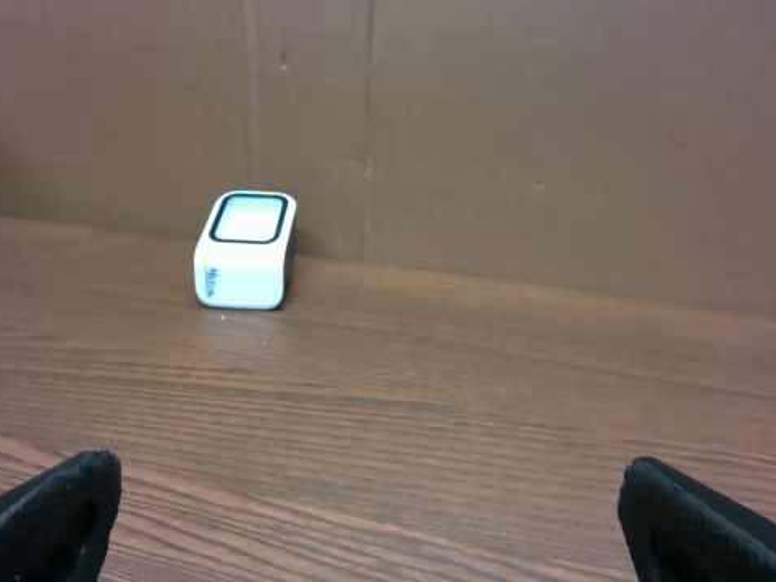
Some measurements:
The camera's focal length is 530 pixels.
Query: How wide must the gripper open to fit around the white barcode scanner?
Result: about 9.6 cm
